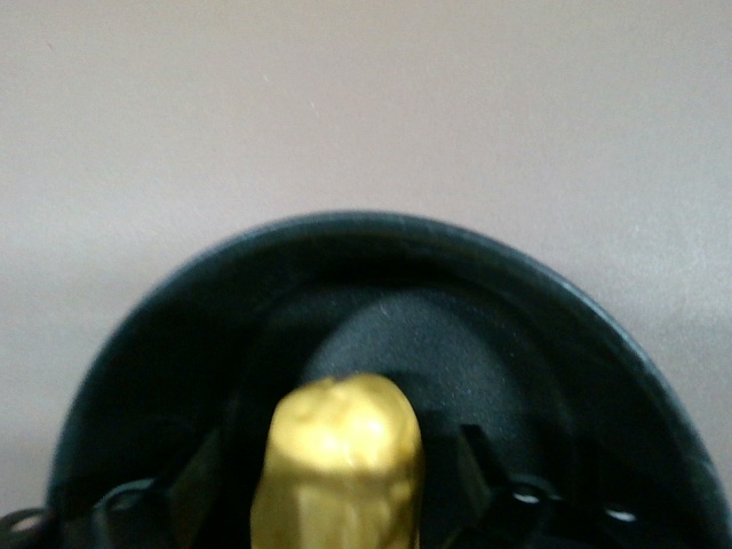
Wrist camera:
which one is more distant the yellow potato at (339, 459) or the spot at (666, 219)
spot at (666, 219)
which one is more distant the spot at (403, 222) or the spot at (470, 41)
spot at (470, 41)
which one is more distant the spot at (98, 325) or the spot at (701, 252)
spot at (98, 325)
